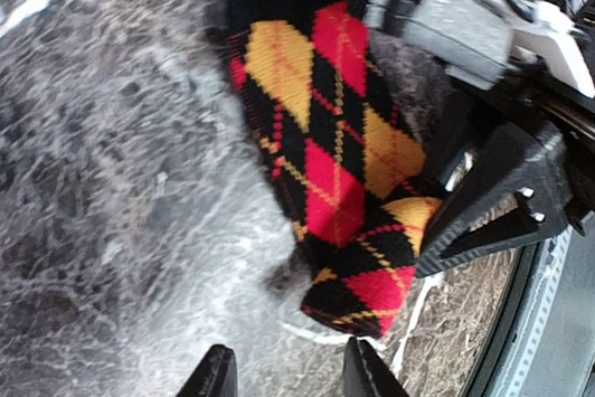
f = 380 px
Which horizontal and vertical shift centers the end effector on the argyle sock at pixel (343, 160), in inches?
Right: 0.9 inches, up: 0.8 inches.

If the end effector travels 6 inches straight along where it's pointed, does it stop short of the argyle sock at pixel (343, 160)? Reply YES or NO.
NO.

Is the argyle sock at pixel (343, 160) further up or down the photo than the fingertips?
Up.

